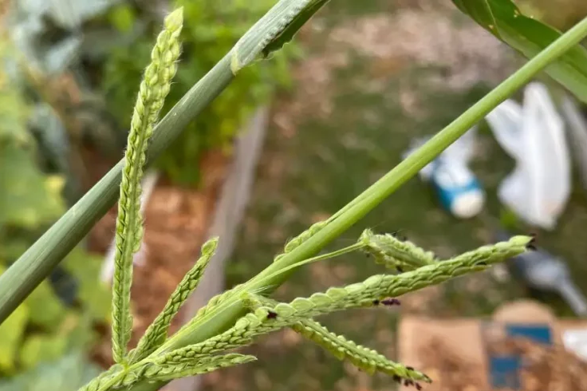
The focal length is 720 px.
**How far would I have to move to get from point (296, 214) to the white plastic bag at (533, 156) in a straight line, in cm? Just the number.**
60.2

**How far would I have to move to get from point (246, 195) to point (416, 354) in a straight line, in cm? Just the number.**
84.6

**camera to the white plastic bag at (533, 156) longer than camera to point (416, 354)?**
yep

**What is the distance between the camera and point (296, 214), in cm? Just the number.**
195.3

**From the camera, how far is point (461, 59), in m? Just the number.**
2.227

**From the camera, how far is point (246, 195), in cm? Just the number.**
204.2

